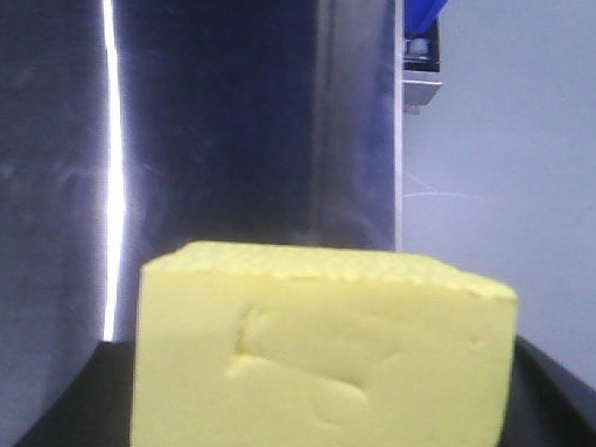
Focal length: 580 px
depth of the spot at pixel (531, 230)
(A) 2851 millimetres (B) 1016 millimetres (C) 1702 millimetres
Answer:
B
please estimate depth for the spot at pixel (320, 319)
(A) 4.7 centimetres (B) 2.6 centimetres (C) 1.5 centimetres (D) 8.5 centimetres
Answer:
D
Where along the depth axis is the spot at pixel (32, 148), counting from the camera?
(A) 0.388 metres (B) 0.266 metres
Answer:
B
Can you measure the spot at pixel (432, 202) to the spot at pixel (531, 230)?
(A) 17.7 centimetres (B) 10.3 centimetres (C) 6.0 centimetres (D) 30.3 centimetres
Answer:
A
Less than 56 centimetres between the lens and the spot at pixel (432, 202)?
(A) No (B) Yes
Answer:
A
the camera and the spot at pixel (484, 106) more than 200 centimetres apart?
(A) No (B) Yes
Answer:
A
